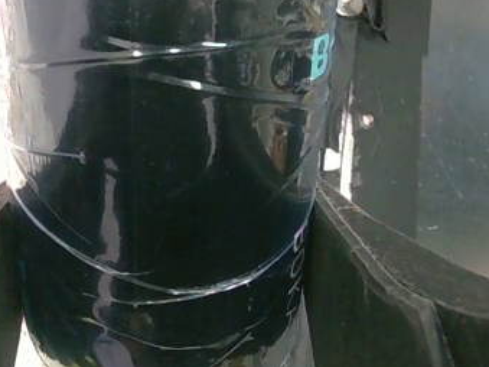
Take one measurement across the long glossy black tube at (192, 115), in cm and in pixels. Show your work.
Actual size ≈ 5.8 cm
Edge pixels: (3, 115), (323, 115)
Size in pixels = 323 − 3 = 320 px
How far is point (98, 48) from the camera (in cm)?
8.3
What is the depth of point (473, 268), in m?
0.40
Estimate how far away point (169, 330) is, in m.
0.10
